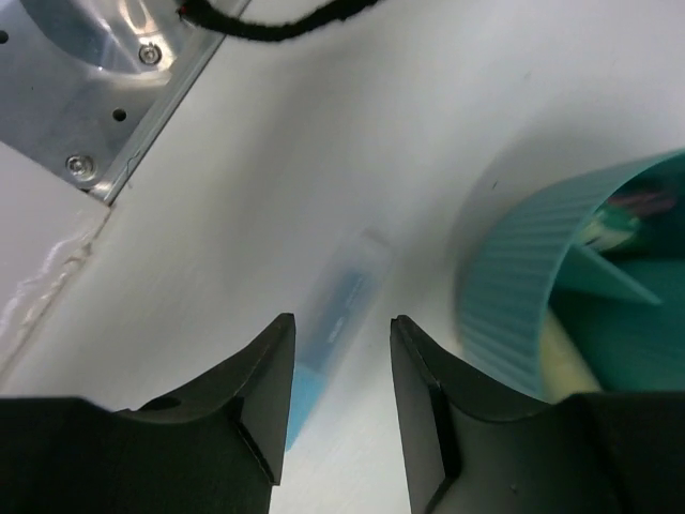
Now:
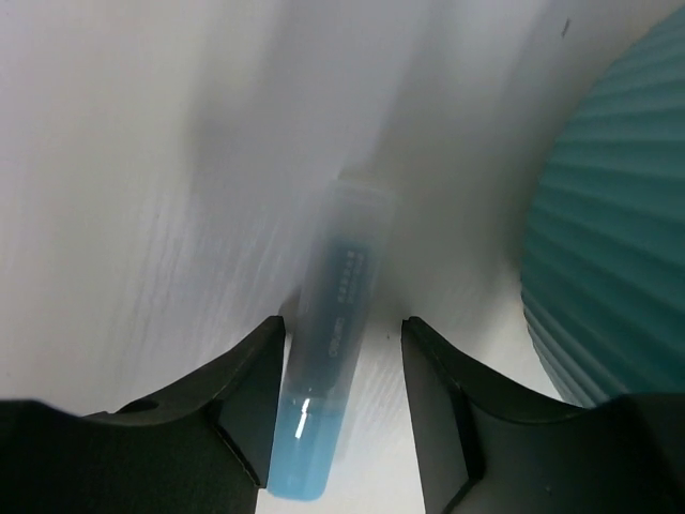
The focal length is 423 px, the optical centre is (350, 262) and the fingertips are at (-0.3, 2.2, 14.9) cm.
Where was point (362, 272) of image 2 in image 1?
[364, 290]
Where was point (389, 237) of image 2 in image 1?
[385, 271]
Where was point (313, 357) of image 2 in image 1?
[313, 343]
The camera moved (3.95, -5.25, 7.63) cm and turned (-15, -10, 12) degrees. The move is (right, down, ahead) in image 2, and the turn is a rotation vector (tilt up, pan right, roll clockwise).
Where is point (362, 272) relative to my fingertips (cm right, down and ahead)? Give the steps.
Match in image 1: (364, 290)
Lens distortion: small
Corrected for the turn = (364, 290) rotated by (15, 10, -12) degrees = (434, 166)
Parallax in y = 166 - 272 = -106 px
Pixels from centre = 166 - 262 = -96 px
Depth = (focal length × move down - pixels from centre × move ahead) / parallax = (423 × (-5.25) - (-96) × 7.63) / (-106) = (-2220.75 - (-732.48)) / (-106) = -1488.27 / (-106) = 14.0 cm
Right of the camera = (x - centre x) × depth / focal length = (362 - 350) × 14.0 / 423 = 0.4 cm
Down from the camera = (y - centre y) × depth / focal length = (272 - 262) × 14.0 / 423 = 0.3 cm
Offset = (right, down, depth) - fingertips = (0.4, 0.3, 14.0) - (-0.3, 2.2, 14.9) = (0.7, -1.9, -0.9) cm
Would closing now pinch that exact spot? maybe
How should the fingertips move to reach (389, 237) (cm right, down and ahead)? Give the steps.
Match in image 1: (385, 271)
Lens distortion: small
Corrected for the turn = (385, 271) rotated by (15, 10, -12) degrees = (453, 141)
Parallax in y = 141 - 237 = -96 px
Pixels from centre = 141 - 262 = -121 px
Depth = (focal length × move down - pixels from centre × move ahead) / parallax = (423 × (-5.25) - (-121) × 7.63) / (-96) = (-2220.75 - (-923.23)) / (-96) = -1297.52 / (-96) = 13.5 cm
Right of the camera = (x - centre x) × depth / focal length = (389 - 350) × 13.5 / 423 = 1.2 cm
Down from the camera = (y - centre y) × depth / focal length = (237 - 262) × 13.5 / 423 = -0.8 cm
Offset = (right, down, depth) - fingertips = (1.2, -0.8, 13.5) - (-0.3, 2.2, 14.9) = (1.5, -3.0, -1.4) cm
Would closing now pinch that exact spot? no
